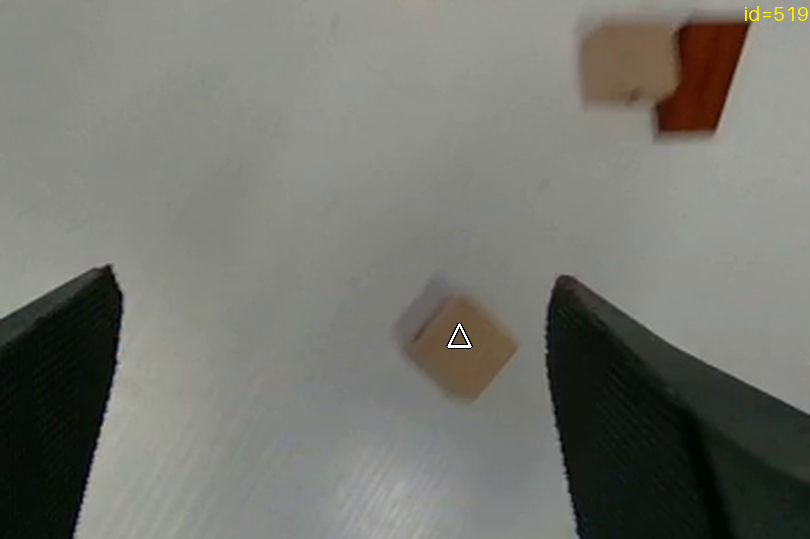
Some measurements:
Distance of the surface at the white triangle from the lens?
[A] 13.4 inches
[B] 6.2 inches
A
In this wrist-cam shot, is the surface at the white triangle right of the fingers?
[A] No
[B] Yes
B
